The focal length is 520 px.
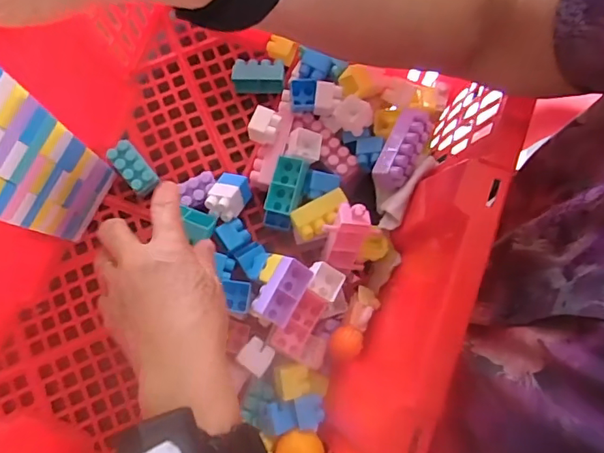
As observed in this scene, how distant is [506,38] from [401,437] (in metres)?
0.23

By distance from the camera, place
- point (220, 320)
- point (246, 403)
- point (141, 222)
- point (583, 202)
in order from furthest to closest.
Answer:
point (141, 222) → point (246, 403) → point (220, 320) → point (583, 202)

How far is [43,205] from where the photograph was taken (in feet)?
1.18

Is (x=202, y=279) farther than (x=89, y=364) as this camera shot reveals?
No

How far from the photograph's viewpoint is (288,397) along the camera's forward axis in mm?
393

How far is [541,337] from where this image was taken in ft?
0.89

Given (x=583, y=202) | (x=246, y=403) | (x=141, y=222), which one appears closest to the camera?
(x=583, y=202)

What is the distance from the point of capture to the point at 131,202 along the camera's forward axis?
467 millimetres

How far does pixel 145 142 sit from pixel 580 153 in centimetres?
35.0

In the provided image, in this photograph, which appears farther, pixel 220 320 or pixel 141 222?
pixel 141 222

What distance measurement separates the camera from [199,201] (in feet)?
1.45

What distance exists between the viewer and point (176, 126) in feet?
1.57

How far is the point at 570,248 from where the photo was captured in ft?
0.97

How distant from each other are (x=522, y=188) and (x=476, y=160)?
2.53 inches

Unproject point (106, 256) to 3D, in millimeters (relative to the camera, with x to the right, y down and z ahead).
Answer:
(-132, 20, 352)

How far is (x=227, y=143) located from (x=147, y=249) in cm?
17.6

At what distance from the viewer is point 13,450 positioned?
1.300 feet

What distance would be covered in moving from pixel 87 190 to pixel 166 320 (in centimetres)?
17.2

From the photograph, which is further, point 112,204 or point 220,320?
point 112,204

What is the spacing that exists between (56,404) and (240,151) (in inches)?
10.48

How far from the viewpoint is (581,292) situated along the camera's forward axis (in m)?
0.26

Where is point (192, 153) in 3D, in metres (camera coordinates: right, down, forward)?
(-0.099, -0.066, 0.470)

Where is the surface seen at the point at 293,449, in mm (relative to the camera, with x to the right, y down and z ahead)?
(-7, 169, 395)
